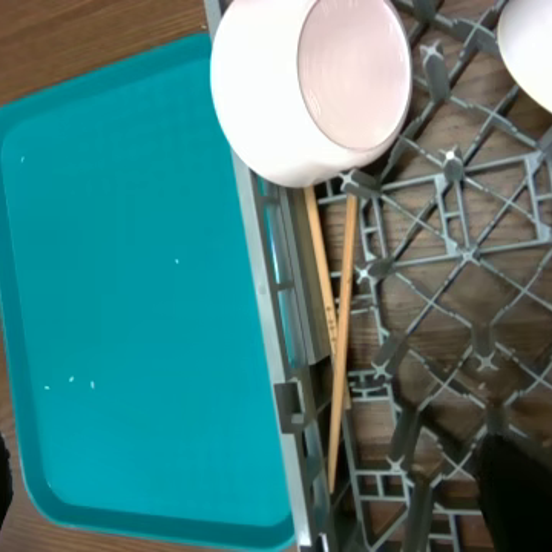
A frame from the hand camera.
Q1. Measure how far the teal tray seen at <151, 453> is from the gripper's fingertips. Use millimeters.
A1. 381 mm

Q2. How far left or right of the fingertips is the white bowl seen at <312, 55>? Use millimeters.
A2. 31 mm to the right

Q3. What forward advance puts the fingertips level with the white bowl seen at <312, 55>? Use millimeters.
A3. 187 mm

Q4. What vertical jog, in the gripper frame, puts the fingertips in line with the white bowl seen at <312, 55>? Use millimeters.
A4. 67 mm up

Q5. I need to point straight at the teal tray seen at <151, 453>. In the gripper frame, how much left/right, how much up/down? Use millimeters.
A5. 85 mm to the left, 259 mm down

